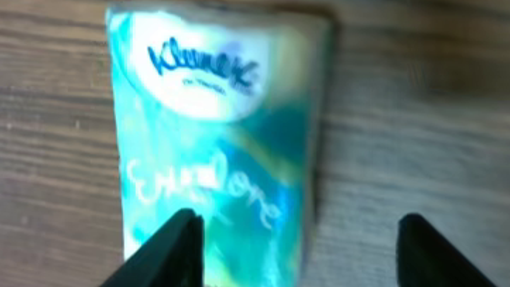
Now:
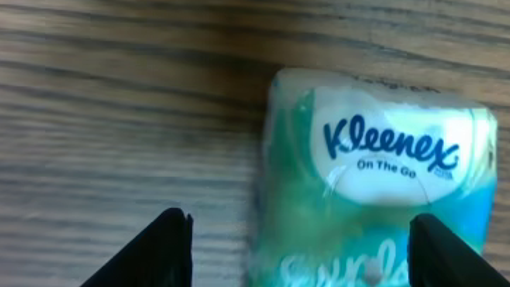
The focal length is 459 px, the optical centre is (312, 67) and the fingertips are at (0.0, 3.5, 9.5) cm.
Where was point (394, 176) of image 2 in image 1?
[211, 92]
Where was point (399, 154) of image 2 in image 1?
[207, 72]
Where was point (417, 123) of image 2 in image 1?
[218, 42]
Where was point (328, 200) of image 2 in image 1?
[157, 114]
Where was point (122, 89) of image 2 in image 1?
[47, 25]
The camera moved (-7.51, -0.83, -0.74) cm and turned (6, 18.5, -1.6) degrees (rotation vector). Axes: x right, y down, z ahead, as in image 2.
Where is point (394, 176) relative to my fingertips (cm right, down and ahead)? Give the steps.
In image 1: (211, 92)
Lens distortion: small
Without the rotation = (211, 92) rotated by (-6, -18.5, 1.6) degrees = (33, 142)
Parallax in x = 33 - 394 = -361 px
Pixels from centre = 33 - 312 = -279 px
Depth = (focal length · move right - pixels from centre · move ahead) / parallax = (459 · (-7.51) - (-279) · (-0.74)) / (-361) = (-3447.09 - 206.46) / (-361) = -3653.55 / (-361) = 10.1 cm
Right of the camera = (x - centre x) · depth / focal length = (394 - 312) · 10.1 / 459 = 1.8 cm
Down from the camera = (y - centre y) · depth / focal length = (176 - 67) · 10.1 / 459 = 2.4 cm
Offset = (right, down, depth) - fingertips = (1.8, 2.4, 10.1) - (0.0, 3.5, 9.5) = (1.8, -1.1, 0.6) cm
Between the fingers? maybe
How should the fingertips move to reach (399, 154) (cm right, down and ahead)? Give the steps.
In image 1: (207, 72)
Lens distortion: small
Without the rotation = (207, 72) rotated by (-6, -18.5, 1.6) degrees = (30, 119)
Parallax in x = 30 - 399 = -369 px
Pixels from centre = 30 - 312 = -282 px
Depth = (focal length · move right - pixels from centre · move ahead) / parallax = (459 · (-7.51) - (-282) · (-0.74)) / (-369) = (-3447.09 - 208.68) / (-369) = -3655.77 / (-369) = 9.9 cm
Right of the camera = (x - centre x) · depth / focal length = (399 - 312) · 9.9 / 459 = 1.9 cm
Down from the camera = (y - centre y) · depth / focal length = (154 - 67) · 9.9 / 459 = 1.9 cm
Offset = (right, down, depth) - fingertips = (1.9, 1.9, 9.9) - (0.0, 3.5, 9.5) = (1.9, -1.6, 0.4) cm
Between the fingers? maybe
